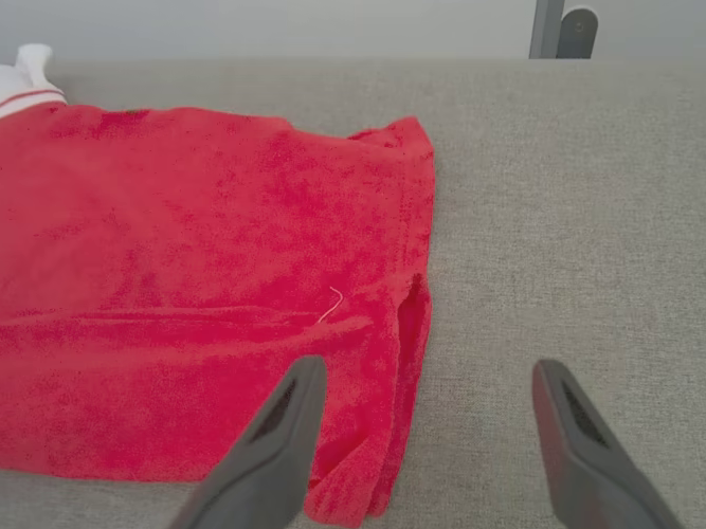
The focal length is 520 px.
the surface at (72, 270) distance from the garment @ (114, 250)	24 mm
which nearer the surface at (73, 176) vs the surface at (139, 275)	the surface at (139, 275)
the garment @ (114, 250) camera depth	299 mm
